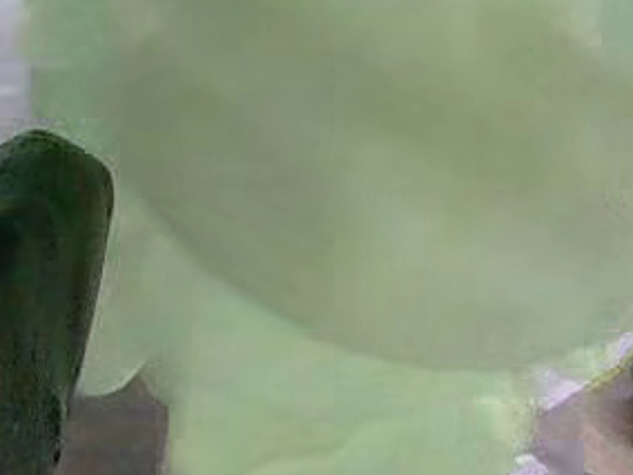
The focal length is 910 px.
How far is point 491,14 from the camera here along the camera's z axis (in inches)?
5.35

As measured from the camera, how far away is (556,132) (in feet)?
0.498

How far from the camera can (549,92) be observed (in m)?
0.146

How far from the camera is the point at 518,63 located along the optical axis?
0.467 ft

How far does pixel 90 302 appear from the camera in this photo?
0.102m

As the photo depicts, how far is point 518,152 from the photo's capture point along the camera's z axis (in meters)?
0.157

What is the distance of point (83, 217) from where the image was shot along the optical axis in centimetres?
9.3

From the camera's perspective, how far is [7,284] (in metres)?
0.071

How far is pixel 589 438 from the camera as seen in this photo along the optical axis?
69.4cm
